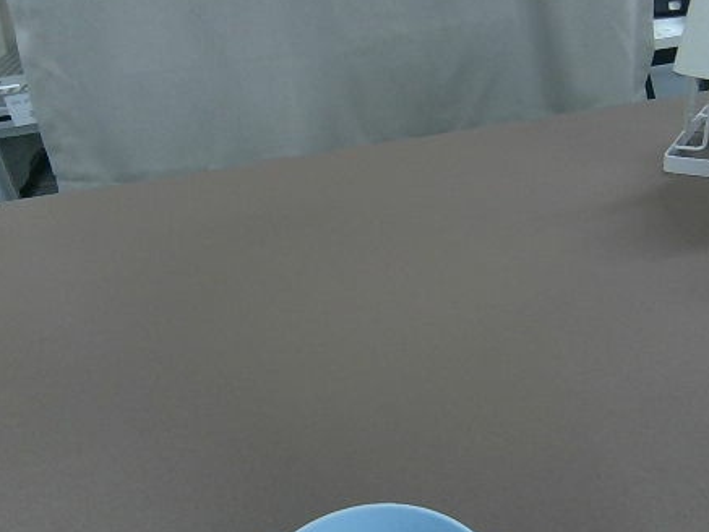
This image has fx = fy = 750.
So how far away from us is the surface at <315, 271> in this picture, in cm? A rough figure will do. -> Depth: 53 centimetres.
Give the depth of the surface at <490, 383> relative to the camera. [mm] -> 399 millimetres.
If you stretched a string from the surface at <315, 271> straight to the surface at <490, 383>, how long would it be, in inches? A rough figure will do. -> It comes to 7 inches.
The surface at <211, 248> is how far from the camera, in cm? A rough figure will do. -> The surface at <211, 248> sits about 59 centimetres away.
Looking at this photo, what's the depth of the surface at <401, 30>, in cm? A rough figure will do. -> Roughly 127 centimetres.
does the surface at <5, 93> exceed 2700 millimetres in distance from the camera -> no
